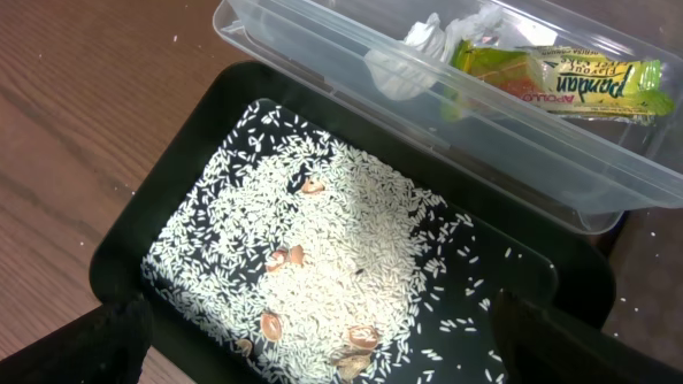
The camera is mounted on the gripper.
How far must I push the gripper forward so the fingertips line up with the black tray at x=580, y=293?
9.5 centimetres

Is the black tray at x=580, y=293 on the left or right of the gripper as seen in the photo?
Right

